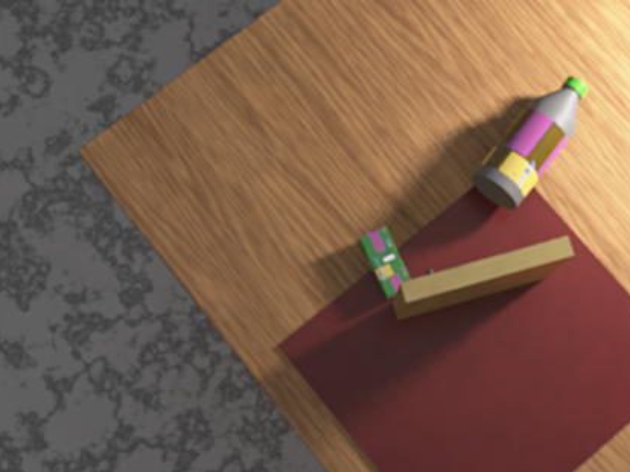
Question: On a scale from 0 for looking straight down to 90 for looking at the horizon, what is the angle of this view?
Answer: 13°

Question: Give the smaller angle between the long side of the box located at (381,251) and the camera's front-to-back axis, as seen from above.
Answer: 20°

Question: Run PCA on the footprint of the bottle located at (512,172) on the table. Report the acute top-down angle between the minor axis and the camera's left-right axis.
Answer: 43°

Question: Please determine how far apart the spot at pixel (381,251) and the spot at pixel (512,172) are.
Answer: 183 millimetres

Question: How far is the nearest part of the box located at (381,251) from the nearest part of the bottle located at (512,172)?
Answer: 124 millimetres

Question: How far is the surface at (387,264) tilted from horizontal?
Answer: 0°

